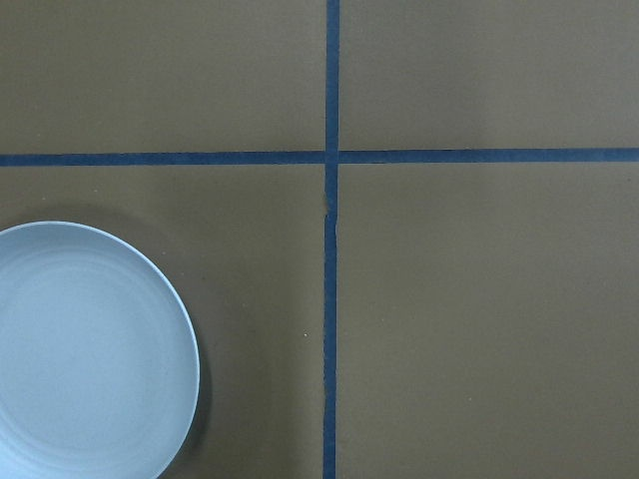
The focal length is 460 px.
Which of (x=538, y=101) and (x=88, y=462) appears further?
(x=88, y=462)

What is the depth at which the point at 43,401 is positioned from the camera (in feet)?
1.253

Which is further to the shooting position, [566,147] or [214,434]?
[214,434]

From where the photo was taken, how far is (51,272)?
1.240 ft

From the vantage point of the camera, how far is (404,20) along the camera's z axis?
360 millimetres

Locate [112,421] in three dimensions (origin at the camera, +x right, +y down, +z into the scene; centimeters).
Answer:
(-17.0, 15.0, 37.7)

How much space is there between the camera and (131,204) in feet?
1.243

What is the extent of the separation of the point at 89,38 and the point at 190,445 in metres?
0.345

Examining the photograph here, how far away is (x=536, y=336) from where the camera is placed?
0.357 meters

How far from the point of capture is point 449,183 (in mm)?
360

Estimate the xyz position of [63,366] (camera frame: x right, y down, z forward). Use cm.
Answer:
(-21.3, 10.7, 38.1)

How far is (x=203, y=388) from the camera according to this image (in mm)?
377

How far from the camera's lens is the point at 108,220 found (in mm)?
381

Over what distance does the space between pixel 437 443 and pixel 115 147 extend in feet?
1.157

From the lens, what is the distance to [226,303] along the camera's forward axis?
37.4cm

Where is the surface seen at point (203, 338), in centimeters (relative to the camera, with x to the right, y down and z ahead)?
(-9.6, 8.2, 37.7)

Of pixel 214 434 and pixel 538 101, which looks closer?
pixel 538 101

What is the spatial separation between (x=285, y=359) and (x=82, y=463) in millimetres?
189

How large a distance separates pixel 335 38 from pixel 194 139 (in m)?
0.138

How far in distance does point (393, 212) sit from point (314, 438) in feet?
0.632

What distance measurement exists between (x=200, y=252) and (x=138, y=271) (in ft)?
0.164
